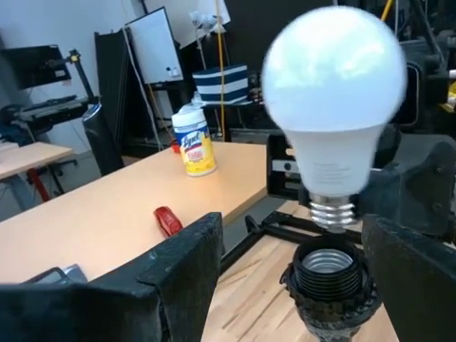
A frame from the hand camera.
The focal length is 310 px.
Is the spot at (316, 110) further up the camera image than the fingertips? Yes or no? yes
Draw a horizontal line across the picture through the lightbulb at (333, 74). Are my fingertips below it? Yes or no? yes
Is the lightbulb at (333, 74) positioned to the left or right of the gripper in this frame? right
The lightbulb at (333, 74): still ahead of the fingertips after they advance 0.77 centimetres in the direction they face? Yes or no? yes
